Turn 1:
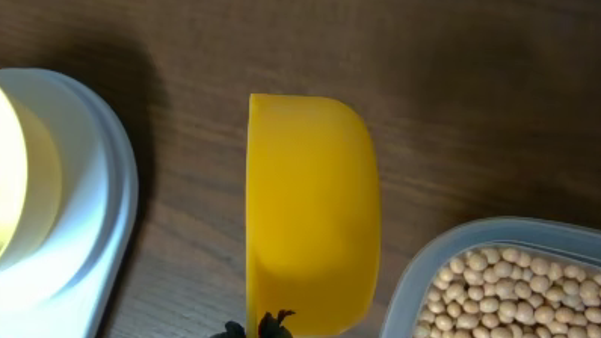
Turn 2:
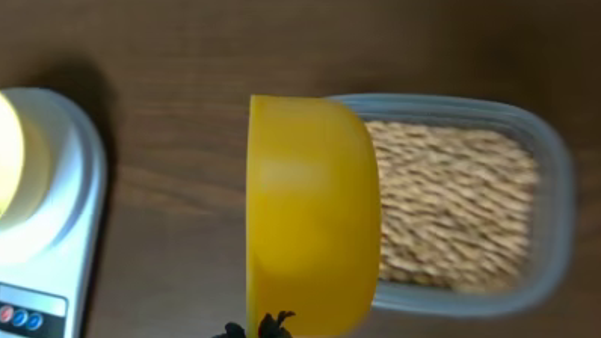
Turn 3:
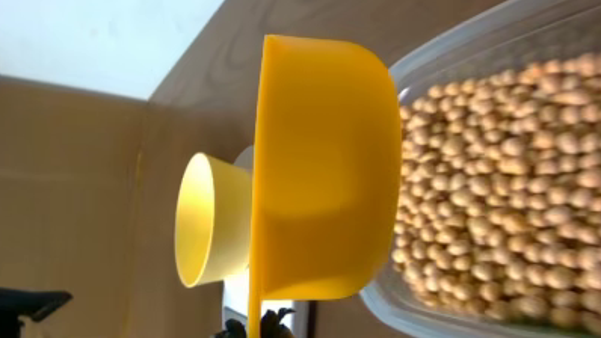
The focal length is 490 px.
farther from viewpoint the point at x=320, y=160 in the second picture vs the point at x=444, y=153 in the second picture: The point at x=444, y=153 in the second picture
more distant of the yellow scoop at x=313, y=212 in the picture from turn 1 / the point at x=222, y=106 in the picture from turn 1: The point at x=222, y=106 in the picture from turn 1
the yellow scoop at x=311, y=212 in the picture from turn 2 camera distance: 4.3 inches
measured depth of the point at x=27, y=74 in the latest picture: 41.7 inches
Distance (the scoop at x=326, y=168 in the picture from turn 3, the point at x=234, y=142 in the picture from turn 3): 20.3 inches
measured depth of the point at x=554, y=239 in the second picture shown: 10.6 inches
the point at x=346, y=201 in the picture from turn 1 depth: 4.4 inches
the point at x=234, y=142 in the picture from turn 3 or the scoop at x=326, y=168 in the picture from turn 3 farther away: The point at x=234, y=142 in the picture from turn 3
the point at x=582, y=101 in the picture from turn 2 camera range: 13.8 inches
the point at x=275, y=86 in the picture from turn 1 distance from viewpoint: 11.4 inches
